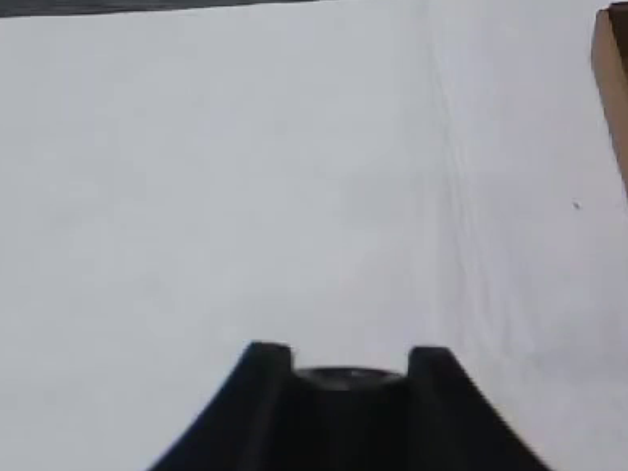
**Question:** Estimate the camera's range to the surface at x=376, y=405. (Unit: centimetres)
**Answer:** 10.9 centimetres

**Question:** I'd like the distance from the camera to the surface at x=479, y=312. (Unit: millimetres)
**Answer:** 411 millimetres

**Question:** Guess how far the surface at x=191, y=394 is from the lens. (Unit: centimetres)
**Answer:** 39.9 centimetres

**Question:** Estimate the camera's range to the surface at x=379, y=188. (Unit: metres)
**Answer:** 0.463 metres

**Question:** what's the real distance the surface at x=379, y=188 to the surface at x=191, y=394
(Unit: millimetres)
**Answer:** 158 millimetres

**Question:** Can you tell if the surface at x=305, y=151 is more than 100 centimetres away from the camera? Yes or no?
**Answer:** no

